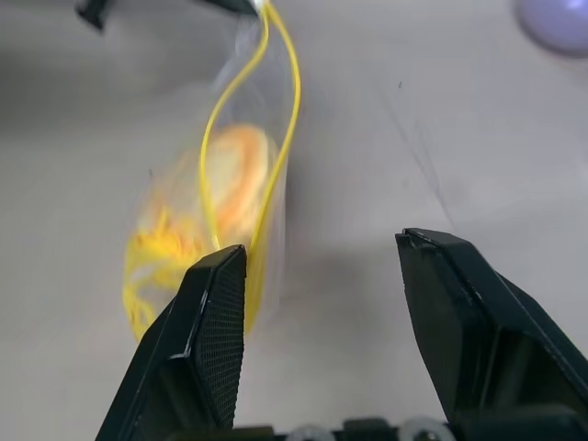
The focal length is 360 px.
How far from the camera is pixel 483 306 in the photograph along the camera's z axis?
0.207ft

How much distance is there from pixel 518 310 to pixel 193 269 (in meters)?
0.064

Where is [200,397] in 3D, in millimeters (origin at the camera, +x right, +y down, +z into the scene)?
(-16, 32, 65)

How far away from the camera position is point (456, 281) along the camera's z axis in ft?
0.226

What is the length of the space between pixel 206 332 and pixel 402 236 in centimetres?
6.0

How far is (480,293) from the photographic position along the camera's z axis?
65 millimetres

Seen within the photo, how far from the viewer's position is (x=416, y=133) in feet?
1.041

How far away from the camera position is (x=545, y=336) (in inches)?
2.41

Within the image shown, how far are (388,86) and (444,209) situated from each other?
0.128 meters

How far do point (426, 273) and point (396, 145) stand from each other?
24.5 cm

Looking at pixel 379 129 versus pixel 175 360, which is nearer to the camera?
pixel 175 360

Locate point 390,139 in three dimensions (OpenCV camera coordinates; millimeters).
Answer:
(84, -69, 306)

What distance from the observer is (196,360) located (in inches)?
2.47

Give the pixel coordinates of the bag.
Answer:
[276, 185]

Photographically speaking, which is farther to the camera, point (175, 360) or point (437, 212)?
point (437, 212)

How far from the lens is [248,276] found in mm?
109

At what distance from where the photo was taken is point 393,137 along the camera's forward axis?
1.011 ft
